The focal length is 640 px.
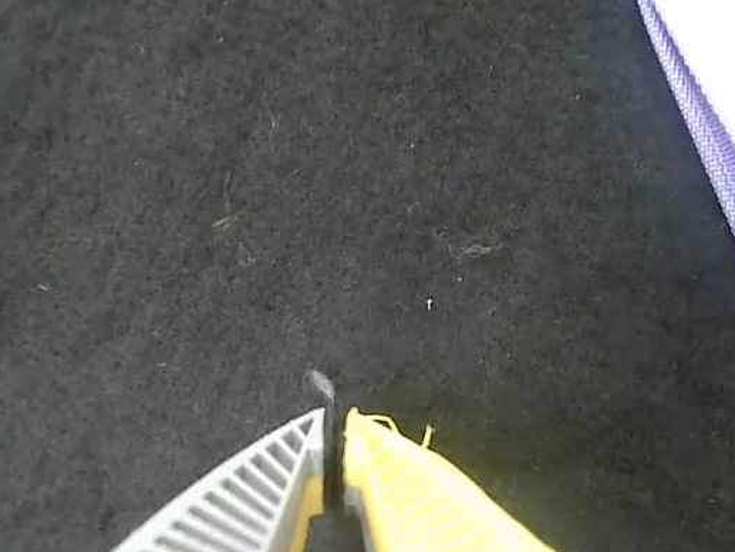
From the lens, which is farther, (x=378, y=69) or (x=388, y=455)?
(x=378, y=69)

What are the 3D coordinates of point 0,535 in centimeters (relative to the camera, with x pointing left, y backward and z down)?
(8.6, -15.2, 6.1)

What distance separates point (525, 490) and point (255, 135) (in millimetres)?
115

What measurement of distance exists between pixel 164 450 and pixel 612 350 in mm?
117

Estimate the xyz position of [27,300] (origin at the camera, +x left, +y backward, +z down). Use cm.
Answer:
(8.4, -16.1, 0.6)

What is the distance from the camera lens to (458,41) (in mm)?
181

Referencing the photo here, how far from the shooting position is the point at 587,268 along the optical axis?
0.569ft

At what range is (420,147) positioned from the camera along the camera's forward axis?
17.5cm

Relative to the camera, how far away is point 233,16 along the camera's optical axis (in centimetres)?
17.7

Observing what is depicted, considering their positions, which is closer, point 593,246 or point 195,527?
point 195,527

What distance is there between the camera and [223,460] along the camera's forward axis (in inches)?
6.19

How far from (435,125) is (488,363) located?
65mm

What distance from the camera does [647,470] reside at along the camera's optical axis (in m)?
0.166

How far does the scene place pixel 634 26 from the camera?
0.186m

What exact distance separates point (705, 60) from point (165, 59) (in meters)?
0.144

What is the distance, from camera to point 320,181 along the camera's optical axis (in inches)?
6.75

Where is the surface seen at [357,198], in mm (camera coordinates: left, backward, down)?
(3, -171, -21)

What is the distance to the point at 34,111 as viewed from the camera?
168 mm

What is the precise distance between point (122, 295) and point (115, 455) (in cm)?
3.9

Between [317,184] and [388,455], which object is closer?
[388,455]

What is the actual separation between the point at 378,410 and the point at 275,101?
8.6 cm
